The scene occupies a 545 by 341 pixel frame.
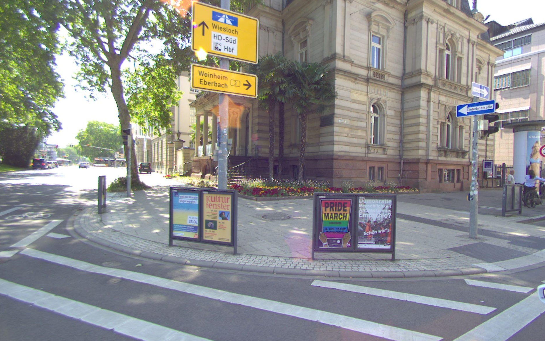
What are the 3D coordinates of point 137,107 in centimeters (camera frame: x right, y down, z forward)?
(-1053, -476, 2247)

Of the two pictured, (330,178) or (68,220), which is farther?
(330,178)

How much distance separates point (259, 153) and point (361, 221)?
15300mm

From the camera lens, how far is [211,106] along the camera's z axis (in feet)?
70.1

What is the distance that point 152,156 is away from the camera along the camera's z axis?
155ft

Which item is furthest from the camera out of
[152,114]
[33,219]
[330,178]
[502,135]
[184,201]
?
[502,135]

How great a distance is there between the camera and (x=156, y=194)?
42.5 ft

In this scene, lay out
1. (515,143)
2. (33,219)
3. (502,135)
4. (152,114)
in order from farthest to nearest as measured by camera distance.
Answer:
1. (502,135)
2. (152,114)
3. (515,143)
4. (33,219)

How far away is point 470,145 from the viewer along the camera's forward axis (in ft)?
72.2

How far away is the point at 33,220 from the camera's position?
7285mm

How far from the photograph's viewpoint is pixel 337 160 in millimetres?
16246

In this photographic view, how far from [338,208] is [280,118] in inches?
542

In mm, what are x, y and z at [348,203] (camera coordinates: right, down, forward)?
(1306, 555, 4922)

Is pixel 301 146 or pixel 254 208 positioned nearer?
pixel 254 208

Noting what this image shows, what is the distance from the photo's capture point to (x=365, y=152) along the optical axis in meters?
17.6

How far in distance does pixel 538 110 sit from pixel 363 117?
27.8 metres

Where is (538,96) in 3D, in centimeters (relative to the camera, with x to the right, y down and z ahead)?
(2939, -789, 3149)

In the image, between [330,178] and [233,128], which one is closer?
[330,178]

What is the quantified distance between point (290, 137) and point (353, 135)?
4.39 metres

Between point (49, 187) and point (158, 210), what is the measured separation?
404 inches

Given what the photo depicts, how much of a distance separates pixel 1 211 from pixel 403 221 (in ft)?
38.1

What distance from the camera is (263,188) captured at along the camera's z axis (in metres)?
12.8

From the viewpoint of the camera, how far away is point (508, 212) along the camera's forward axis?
1059 centimetres
